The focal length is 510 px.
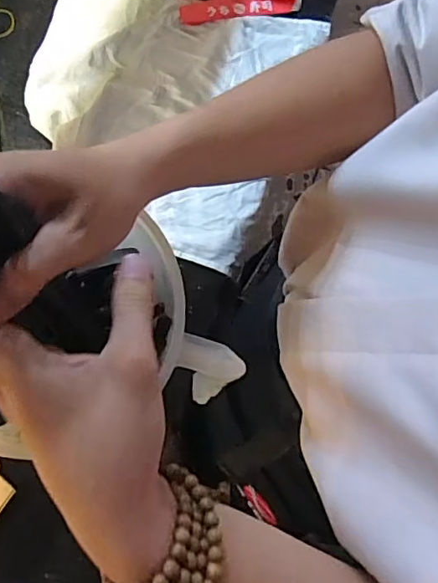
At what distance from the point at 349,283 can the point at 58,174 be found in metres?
0.19

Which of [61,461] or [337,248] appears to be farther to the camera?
[337,248]

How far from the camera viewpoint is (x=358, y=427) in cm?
30.7

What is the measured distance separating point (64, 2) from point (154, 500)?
0.67m

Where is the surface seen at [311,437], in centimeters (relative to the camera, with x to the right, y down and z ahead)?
(5.4, 8.6, 35.0)

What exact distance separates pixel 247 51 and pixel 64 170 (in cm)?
49.7

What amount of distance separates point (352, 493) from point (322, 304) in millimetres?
106

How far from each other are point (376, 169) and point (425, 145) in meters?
0.03

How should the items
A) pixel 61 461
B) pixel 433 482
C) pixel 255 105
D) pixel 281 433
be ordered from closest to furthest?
1. pixel 61 461
2. pixel 433 482
3. pixel 255 105
4. pixel 281 433

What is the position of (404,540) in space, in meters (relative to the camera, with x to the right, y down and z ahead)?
(0.080, 0.109, 0.271)

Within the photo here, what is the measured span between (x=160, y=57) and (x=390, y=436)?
536 millimetres

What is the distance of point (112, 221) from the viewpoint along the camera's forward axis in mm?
260

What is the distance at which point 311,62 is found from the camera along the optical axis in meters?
0.34

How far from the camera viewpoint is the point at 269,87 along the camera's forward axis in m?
0.33

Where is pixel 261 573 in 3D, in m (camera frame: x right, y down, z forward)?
(0.018, 0.135, 0.286)

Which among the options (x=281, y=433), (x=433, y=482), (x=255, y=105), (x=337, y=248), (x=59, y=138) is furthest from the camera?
(x=59, y=138)

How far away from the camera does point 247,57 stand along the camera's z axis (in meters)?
0.65

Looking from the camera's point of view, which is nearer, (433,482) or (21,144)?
(433,482)

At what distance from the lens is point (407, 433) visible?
0.28 m

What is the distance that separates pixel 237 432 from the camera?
1.519ft

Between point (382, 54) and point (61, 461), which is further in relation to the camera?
point (382, 54)

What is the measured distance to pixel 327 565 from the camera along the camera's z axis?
12.11 inches

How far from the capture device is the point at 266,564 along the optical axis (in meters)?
0.29
